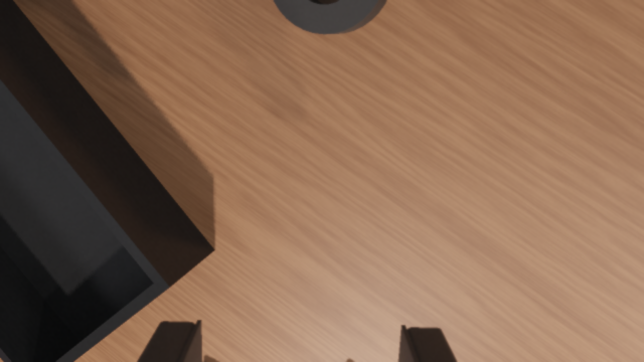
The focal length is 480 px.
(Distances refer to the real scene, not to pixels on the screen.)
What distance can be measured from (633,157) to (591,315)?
0.275ft

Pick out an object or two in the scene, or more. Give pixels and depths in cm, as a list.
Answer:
- tray [57, 226]: 33.7 cm

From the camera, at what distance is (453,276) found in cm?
26.0

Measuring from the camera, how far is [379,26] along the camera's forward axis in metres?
0.234

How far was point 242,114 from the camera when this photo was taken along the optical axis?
10.67 inches

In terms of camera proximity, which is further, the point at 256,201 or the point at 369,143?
the point at 256,201

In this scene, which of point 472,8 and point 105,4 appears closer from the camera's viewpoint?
point 472,8

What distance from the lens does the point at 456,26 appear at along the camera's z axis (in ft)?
0.735

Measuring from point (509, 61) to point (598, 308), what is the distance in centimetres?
13.3

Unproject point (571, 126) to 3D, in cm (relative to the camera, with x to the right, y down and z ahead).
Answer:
(11.6, -2.5, 22.1)

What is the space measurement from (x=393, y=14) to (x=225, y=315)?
0.215 metres

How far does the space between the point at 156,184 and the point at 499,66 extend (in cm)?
20.9

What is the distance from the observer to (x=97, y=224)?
0.325 m

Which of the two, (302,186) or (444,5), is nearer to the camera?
(444,5)

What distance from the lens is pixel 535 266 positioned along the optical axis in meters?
0.245

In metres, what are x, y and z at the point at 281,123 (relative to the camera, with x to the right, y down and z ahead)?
(-0.023, -0.032, 0.265)

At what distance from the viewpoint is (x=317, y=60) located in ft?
0.816

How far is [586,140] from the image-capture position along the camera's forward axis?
0.221 meters
